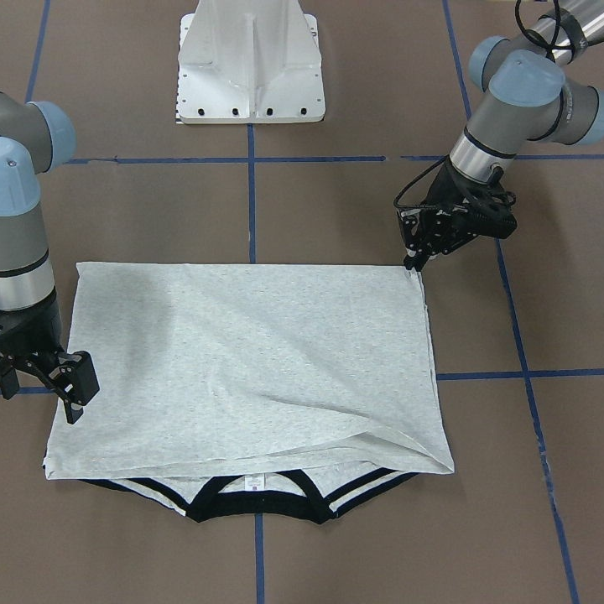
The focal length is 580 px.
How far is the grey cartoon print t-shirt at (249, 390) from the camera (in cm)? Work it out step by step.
Real size ≈ 37.0 cm
Edge pixels: (249, 262), (249, 519)
Size in the image = 519 - 262 = 257 px
Distance = focal length * real size / size in the image = 580 * 37.0 / 257 = 83.5 cm
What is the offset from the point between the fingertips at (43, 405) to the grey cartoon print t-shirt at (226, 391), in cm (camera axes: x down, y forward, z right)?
-0.1, 11.0, 20.9
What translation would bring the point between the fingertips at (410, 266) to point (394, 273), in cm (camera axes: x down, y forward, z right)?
1.2, -0.6, -2.6
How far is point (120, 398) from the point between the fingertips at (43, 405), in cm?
12.4
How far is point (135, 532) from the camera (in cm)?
74.7
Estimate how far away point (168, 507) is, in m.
0.756
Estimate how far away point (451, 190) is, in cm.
77.2
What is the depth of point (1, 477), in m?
0.763
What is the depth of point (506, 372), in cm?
85.6
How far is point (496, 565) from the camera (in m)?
0.748
